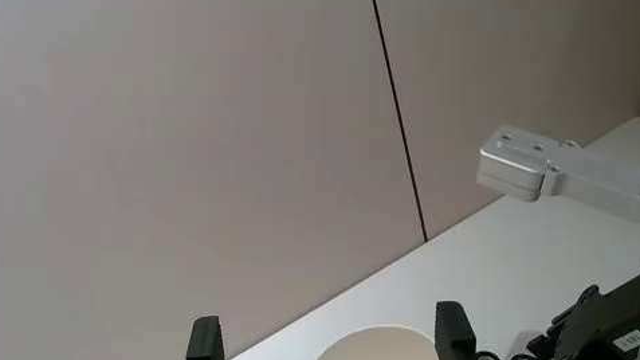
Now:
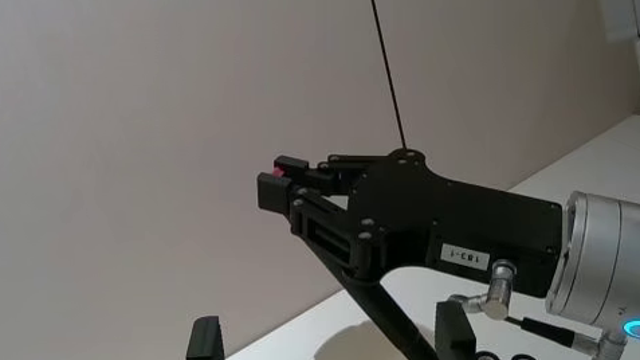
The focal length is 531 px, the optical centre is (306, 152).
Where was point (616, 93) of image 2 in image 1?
[619, 92]
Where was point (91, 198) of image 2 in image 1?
[96, 199]
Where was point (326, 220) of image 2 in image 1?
moved
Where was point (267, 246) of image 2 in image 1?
[271, 247]
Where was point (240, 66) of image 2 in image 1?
[243, 68]
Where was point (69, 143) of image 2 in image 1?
[73, 145]
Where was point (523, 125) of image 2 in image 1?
[526, 125]
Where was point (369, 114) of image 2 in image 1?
[372, 115]
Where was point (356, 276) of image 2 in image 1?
moved
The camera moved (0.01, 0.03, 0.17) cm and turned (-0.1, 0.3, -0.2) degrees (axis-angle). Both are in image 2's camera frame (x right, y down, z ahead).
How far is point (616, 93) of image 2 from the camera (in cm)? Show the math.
In image 1: (619, 92)
Lens distortion: small
With the camera's turn undone = (619, 92) rotated by (0.1, -0.3, 0.2) degrees = (616, 92)
Shift in y = 92 - 93 = -1 px, too small to triangulate
Depth: about 76.9 cm
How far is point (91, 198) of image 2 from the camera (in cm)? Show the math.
In image 1: (96, 199)
Lens distortion: small
With the camera's turn undone = (96, 199) rotated by (0.1, -0.3, 0.2) degrees = (93, 197)
Shift in x = 93 - 91 = 2 px, too small to triangulate
Depth: about 44.9 cm
